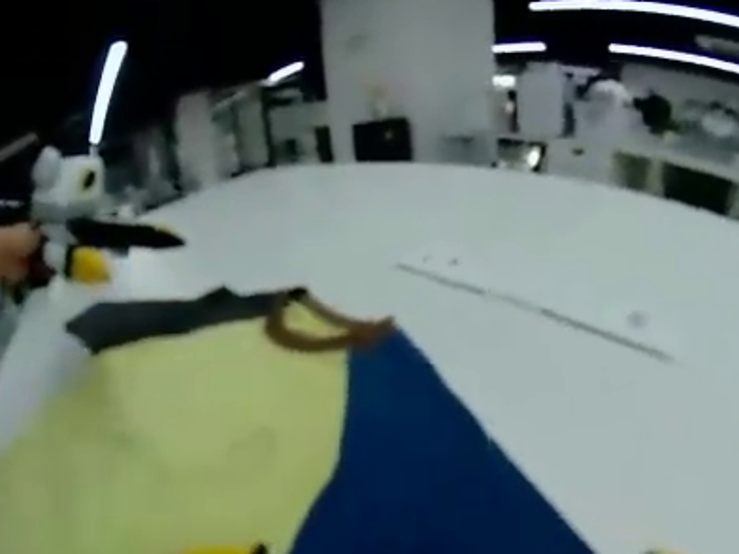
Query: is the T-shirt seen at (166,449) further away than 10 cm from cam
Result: yes
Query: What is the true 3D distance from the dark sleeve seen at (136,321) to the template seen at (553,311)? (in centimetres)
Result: 47.2 cm
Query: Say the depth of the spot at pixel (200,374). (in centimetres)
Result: 29.8 cm
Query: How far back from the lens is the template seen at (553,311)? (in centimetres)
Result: 30.2 cm
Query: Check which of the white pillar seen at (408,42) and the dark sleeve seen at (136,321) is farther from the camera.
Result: the white pillar
